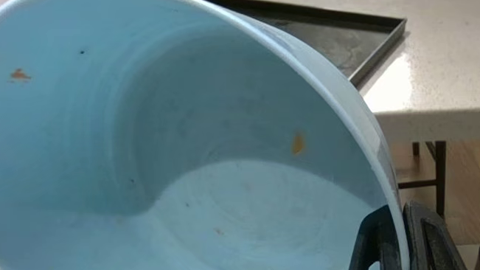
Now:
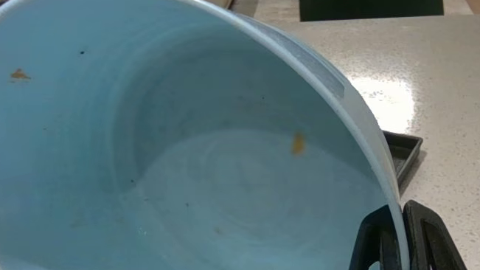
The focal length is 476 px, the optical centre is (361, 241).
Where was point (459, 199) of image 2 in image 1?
[435, 55]
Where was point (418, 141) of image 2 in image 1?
[404, 19]
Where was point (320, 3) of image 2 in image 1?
out of view
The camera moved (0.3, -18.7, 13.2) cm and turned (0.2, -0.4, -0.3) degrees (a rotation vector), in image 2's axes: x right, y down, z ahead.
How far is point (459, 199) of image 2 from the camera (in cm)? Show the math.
Same point in image 1: (435, 55)
Lens distortion: small
With the camera's turn undone = (435, 55) rotated by (-0.2, 0.4, 0.3) degrees = (439, 57)
Shift in y = 57 - 199 = -142 px
Pixels from centre = 57 - 241 = -184 px
Depth = (focal length · move down - pixels from centre · move ahead) / shift = (476 · (-18.7) - (-184) · 13.2) / (-142) = (-8901.2 - (-2428.8)) / (-142) = -6472.4 / (-142) = 45.6 cm
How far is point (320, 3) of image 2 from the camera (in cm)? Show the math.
Same point in image 1: out of view, so can't triangulate
Depth by eye ≈ 123.8 cm
